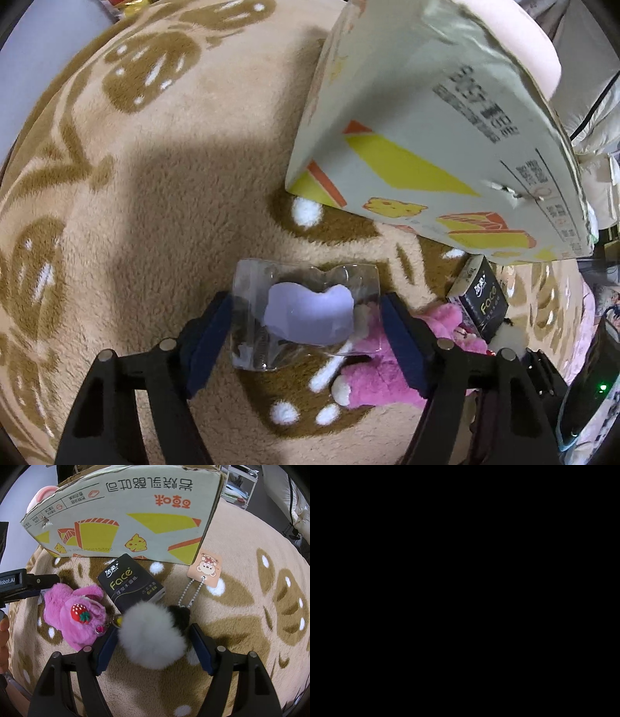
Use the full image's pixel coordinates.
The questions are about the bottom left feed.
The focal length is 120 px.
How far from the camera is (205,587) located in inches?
5.11

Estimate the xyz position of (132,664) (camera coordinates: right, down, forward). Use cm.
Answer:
(-2.3, 7.4, 10.7)

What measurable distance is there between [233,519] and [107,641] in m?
0.300

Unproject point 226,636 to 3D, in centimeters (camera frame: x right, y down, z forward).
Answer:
(7.9, 4.7, 10.8)

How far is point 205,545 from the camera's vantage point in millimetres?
150

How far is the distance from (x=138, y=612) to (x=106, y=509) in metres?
0.088

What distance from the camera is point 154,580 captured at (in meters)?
0.111

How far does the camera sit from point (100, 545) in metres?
0.122

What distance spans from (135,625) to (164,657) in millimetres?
34

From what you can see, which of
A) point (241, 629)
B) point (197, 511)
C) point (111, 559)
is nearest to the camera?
point (197, 511)

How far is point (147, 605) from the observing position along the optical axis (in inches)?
3.62

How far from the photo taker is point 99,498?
0.061m

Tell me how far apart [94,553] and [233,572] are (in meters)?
0.188

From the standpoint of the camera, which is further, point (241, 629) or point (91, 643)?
point (241, 629)

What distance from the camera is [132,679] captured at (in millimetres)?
101

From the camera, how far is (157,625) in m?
0.084

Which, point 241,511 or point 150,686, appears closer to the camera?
point 150,686
